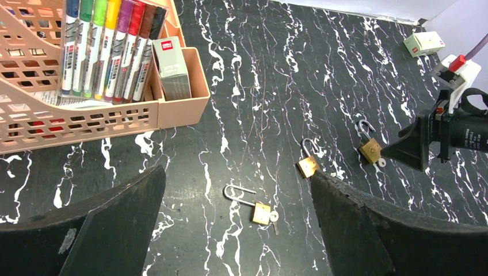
**In this image, which is closer: the padlock at (307, 164) or the small box at (424, 43)?**
padlock

**Grasp planning: width of the small box at (424, 43), in millimetres?**
59

**How far is the small box at (424, 43) located from the padlock at (307, 164), in millimetres?**
549

